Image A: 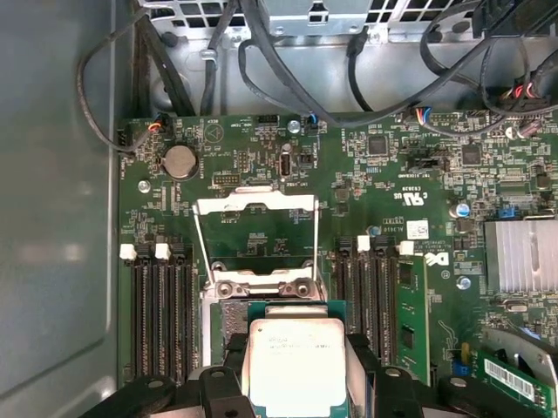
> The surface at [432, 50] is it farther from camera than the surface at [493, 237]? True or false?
True
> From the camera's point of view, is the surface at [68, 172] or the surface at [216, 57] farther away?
The surface at [216, 57]
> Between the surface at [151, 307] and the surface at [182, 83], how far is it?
5.8 inches
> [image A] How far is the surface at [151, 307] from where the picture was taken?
8.2 inches
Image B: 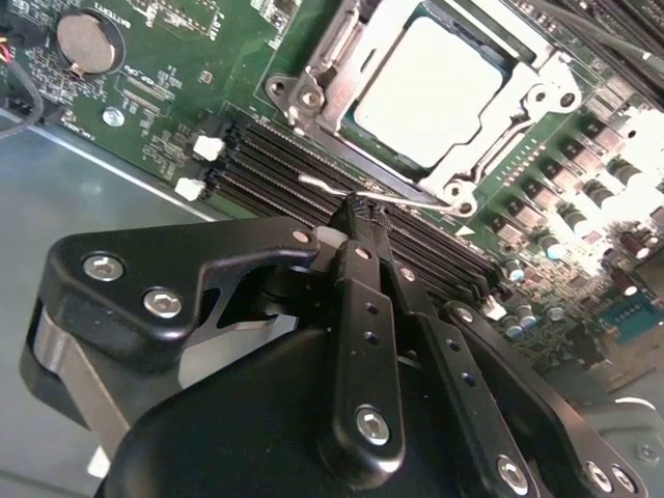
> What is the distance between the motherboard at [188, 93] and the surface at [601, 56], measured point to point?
6.0 inches
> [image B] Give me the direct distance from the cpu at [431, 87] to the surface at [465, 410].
4.5 inches
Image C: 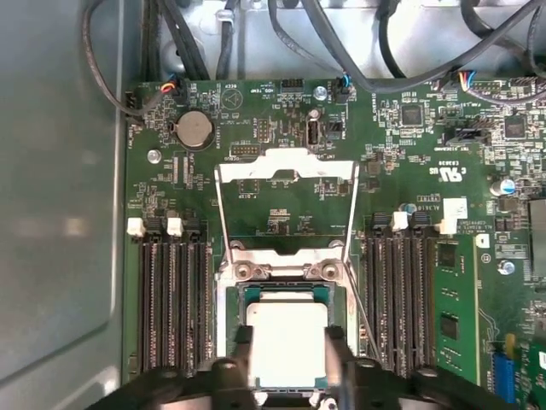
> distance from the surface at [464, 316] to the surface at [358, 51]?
6.3 inches
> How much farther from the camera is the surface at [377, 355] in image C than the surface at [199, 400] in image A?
3.1 inches
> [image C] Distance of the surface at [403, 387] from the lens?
3.9 inches
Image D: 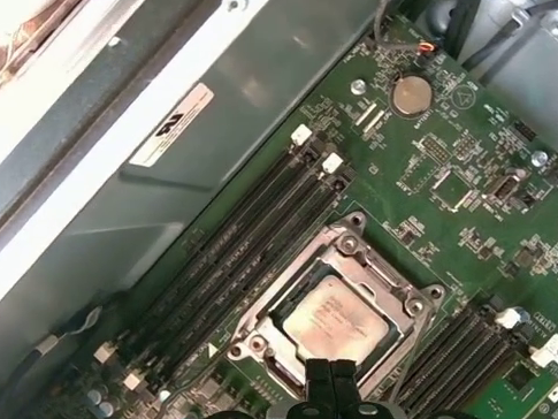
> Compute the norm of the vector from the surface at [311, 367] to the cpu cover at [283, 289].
3.8 inches
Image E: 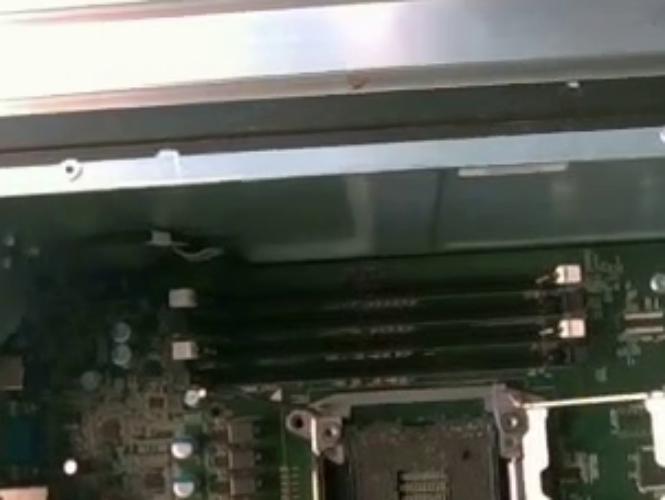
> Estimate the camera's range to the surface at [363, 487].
12.9 inches
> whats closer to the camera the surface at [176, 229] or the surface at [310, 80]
The surface at [176, 229]
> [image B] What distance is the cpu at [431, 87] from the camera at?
5.8 inches
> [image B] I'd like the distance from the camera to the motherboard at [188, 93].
6.3 inches
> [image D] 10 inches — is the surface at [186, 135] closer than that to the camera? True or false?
True
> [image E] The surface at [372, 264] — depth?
13.7 inches
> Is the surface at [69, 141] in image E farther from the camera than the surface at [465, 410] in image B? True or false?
True
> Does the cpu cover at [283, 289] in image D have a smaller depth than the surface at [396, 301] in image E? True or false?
True
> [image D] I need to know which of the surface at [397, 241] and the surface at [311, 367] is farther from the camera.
The surface at [397, 241]
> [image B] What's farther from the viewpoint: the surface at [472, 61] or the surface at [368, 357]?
The surface at [472, 61]
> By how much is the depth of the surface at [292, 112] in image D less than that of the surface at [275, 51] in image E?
6.0 inches
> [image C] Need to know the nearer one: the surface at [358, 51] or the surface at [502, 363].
The surface at [502, 363]
